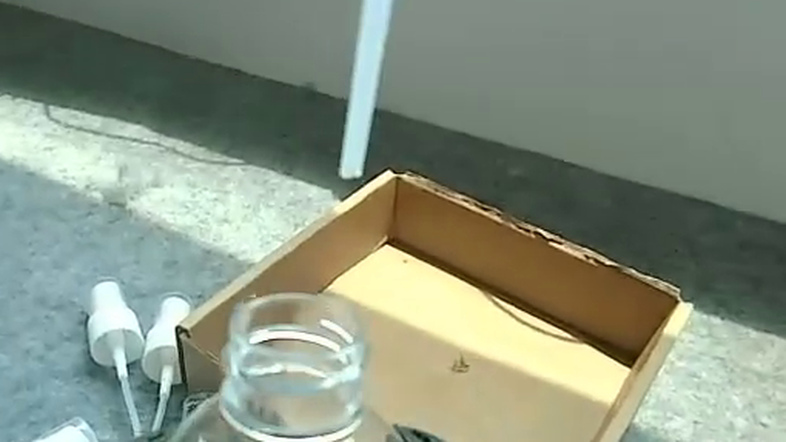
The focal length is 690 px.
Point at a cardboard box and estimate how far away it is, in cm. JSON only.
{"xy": [520, 347], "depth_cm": 32.4}
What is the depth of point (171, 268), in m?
0.357
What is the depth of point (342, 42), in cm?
46.8
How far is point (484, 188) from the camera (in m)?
0.420
